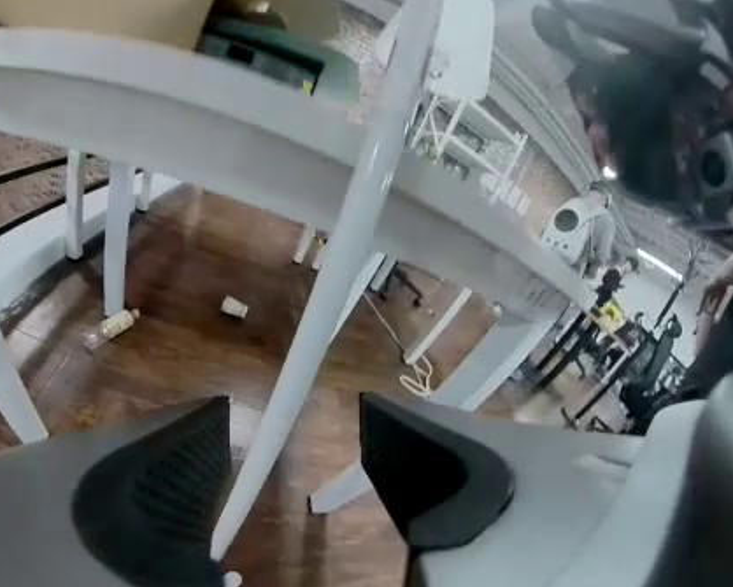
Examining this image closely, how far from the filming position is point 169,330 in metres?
0.832

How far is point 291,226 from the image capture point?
2581 millimetres

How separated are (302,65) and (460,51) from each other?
0.284 m

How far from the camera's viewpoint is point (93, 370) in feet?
1.703

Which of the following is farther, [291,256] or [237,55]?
[291,256]

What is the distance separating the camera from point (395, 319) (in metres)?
2.000

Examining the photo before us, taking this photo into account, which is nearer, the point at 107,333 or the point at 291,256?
the point at 107,333

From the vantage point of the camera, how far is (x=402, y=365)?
1.599 meters

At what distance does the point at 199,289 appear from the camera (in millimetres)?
1101

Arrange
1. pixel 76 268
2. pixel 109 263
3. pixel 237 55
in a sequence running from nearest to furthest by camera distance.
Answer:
pixel 237 55 < pixel 109 263 < pixel 76 268

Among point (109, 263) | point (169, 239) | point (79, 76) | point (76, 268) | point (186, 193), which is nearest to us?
point (79, 76)

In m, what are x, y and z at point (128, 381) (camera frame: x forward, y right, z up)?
(0.589, -0.709, -0.294)

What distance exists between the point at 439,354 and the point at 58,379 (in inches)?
82.38

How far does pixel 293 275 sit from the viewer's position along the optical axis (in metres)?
1.780

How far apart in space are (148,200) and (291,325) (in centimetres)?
125.4

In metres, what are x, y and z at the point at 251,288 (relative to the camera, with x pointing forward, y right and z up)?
(1.379, -0.633, 0.025)

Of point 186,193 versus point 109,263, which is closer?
point 109,263

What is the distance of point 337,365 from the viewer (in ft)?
4.191

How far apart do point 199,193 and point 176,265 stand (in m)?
1.270

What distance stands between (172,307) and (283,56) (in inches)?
41.33

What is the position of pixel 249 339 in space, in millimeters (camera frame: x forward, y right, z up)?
(1085, -504, -210)

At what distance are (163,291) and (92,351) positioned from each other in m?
0.446

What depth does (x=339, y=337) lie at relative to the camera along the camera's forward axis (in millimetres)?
1459
